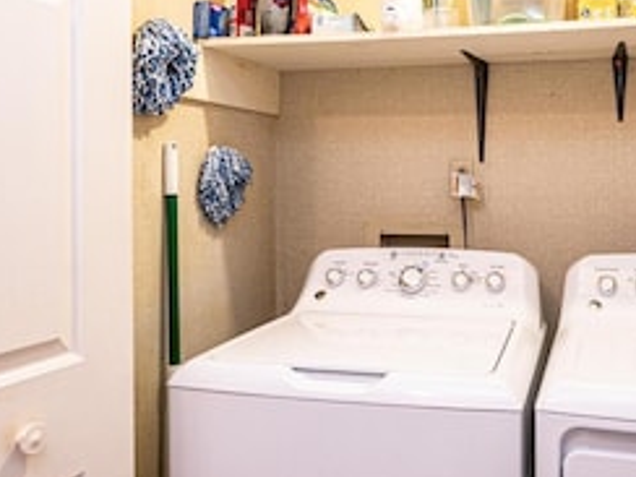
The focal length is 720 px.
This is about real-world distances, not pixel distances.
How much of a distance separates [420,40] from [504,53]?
11.8 inches

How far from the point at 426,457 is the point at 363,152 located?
3.77 feet

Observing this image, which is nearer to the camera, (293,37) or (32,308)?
(32,308)

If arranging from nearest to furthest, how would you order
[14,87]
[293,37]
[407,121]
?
1. [14,87]
2. [293,37]
3. [407,121]

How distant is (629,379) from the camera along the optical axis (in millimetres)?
1243

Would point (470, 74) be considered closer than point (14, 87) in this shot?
No

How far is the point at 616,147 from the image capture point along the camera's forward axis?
6.35ft

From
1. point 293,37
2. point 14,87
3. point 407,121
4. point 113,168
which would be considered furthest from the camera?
point 407,121

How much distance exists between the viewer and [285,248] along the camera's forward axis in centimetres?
240

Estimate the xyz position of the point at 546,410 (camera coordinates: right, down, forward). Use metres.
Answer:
(0.41, 0.30, 1.24)

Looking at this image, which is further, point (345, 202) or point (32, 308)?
point (345, 202)

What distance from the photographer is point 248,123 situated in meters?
2.21

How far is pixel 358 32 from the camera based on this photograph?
1.84m

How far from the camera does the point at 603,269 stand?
1745 millimetres

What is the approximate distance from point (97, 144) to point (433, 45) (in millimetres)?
905

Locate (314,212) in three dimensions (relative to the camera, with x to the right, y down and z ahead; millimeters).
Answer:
(5, -91, 2345)

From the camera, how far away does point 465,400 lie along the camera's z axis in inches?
51.1

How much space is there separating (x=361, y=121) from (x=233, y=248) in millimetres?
555

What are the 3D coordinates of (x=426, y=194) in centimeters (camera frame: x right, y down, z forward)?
(35, -14, 219)

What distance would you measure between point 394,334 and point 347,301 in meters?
0.30

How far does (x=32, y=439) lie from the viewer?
120 cm

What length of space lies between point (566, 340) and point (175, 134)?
3.47ft

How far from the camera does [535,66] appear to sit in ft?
6.59
